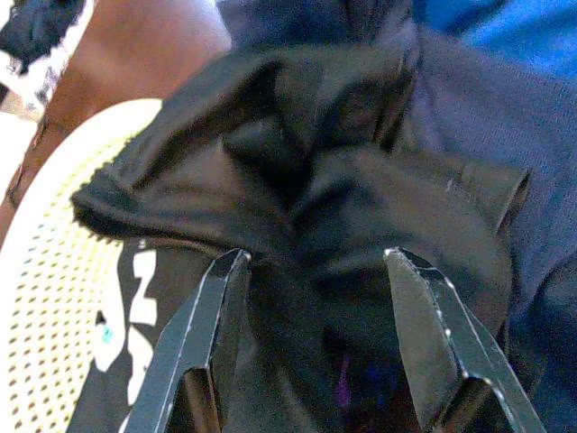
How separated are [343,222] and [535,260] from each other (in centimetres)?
7.4

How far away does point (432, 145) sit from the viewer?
0.18 m

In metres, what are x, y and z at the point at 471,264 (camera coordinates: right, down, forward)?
(0.057, 0.015, 0.115)

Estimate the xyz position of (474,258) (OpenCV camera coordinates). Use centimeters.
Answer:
(5.8, 1.3, 11.5)

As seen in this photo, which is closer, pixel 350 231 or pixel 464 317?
pixel 464 317

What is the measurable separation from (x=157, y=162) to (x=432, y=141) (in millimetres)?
126

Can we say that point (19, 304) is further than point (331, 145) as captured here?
Yes

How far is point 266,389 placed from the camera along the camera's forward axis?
0.10 m

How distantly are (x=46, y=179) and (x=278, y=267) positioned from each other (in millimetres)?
268

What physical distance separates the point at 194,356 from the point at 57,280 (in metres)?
0.32

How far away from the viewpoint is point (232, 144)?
0.405 feet

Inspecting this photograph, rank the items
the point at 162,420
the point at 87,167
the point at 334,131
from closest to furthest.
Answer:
the point at 162,420, the point at 334,131, the point at 87,167

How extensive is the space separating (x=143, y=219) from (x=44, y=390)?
0.28 metres

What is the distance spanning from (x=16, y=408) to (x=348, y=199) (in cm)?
31.6

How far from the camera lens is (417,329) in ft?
0.27

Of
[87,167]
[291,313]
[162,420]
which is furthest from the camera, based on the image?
[87,167]

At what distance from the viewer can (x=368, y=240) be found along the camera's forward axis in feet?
0.41

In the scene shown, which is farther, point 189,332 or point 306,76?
point 306,76

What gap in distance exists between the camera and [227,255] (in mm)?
92

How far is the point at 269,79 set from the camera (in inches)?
5.03

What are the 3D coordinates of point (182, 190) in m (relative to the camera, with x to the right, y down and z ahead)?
(-0.035, -0.008, 0.121)

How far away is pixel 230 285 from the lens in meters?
0.08

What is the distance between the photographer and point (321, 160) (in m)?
0.14
